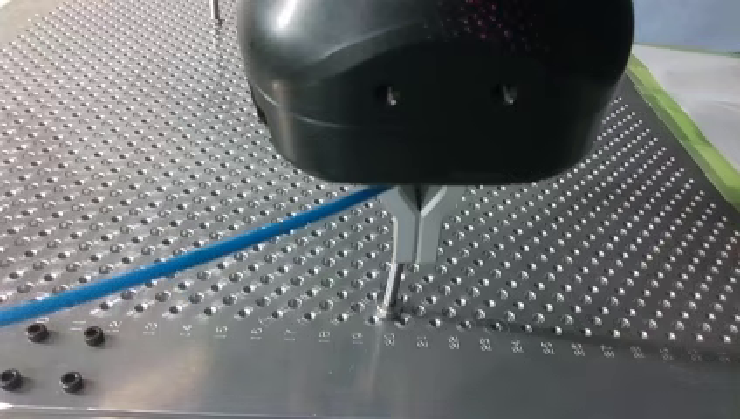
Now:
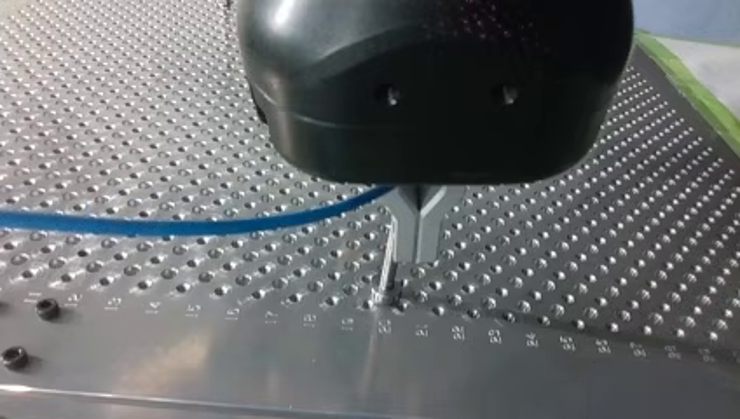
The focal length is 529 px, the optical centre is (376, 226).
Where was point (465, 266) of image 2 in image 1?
[456, 280]
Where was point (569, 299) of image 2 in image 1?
[548, 308]
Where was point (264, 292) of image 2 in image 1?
[282, 312]
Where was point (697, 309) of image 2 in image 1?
[658, 313]
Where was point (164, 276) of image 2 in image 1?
[192, 300]
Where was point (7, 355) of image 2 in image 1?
[66, 379]
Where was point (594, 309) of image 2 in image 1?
[569, 316]
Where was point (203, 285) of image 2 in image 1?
[227, 307]
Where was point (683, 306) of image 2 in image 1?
[646, 310]
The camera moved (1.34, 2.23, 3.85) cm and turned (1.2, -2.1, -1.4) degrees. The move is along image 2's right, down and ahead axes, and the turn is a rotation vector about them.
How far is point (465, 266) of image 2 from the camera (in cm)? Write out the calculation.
Same point in image 1: (456, 280)
Lens distortion: small
Without the rotation = (456, 280) rotated by (-1.2, 2.1, 1.4) degrees = (475, 294)
Shift in y = 294 - 266 = 28 px
Pixels from centre = 294 - 226 = 68 px
Depth = (focal length * move down - pixels from centre * move ahead) / shift = (529 * 2.23 - 68 * 3.85) / 28 = (1179.67 - 261.8) / 28 = 917.87 / 28 = 32.8 cm
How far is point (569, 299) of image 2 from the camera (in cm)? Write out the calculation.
Same point in image 1: (548, 308)
Lens distortion: small
Without the rotation = (548, 308) rotated by (-1.2, 2.1, 1.4) degrees = (568, 325)
Shift in y = 325 - 299 = 26 px
Pixels from centre = 325 - 226 = 99 px
Depth = (focal length * move down - pixels from centre * move ahead) / shift = (529 * 2.23 - 99 * 3.85) / 26 = (1179.67 - 381.15) / 26 = 798.52 / 26 = 30.7 cm
